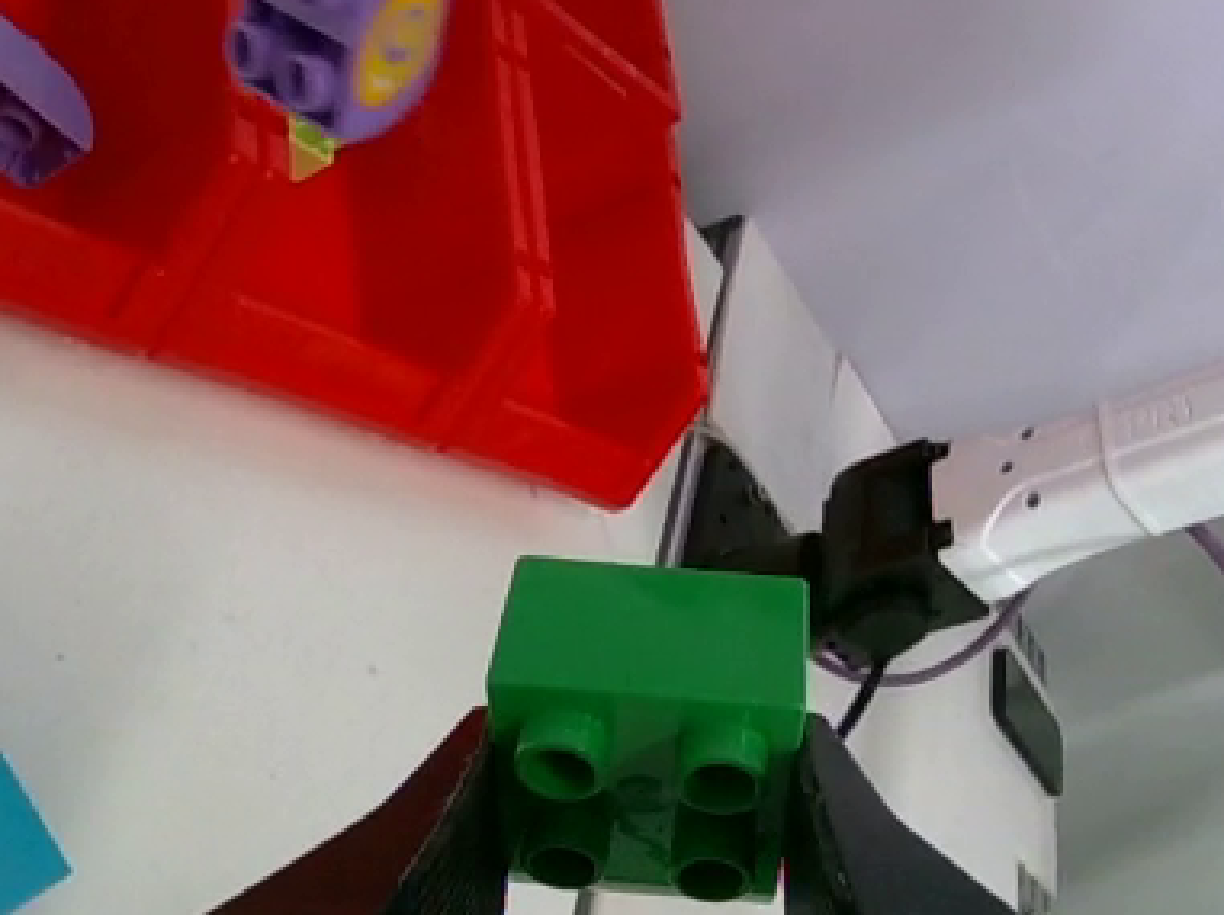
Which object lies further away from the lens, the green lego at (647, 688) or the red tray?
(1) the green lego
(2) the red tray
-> (2)
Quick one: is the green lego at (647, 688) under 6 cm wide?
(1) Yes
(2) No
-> (1)
